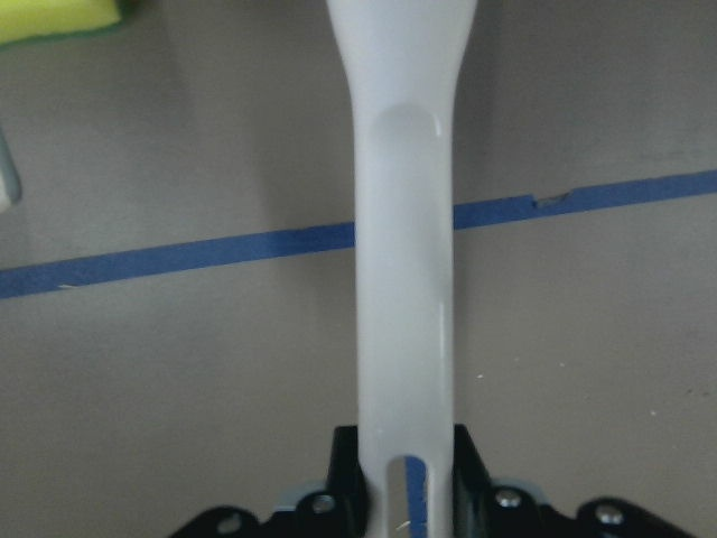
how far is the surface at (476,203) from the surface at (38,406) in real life 180 mm
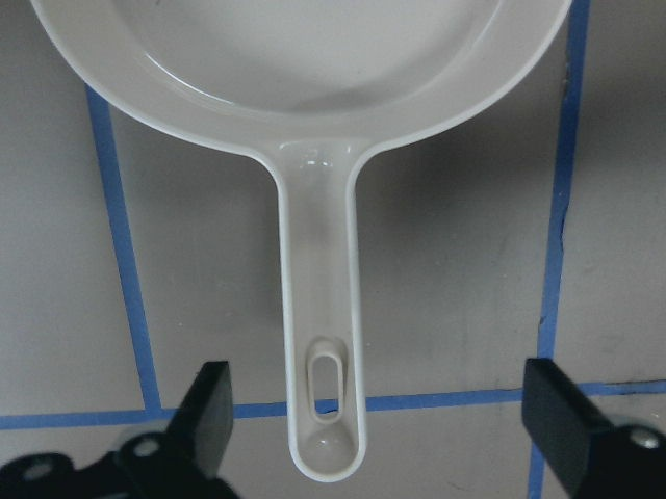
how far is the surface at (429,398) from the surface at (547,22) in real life 211 mm
